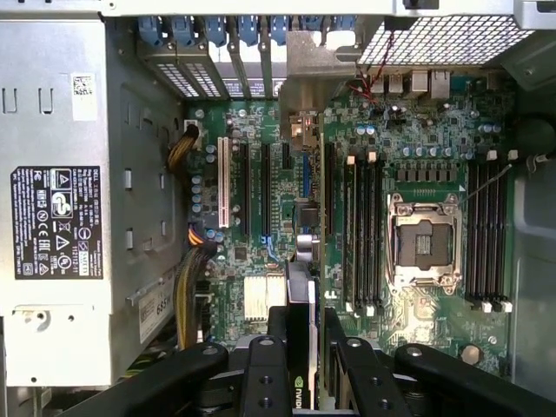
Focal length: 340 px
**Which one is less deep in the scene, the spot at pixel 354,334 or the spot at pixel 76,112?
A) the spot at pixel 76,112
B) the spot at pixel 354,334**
A

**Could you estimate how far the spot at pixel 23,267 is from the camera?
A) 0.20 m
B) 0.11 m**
A

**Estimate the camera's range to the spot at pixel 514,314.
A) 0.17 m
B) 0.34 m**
B

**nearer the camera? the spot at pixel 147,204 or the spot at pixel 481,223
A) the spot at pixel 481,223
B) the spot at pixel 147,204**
B

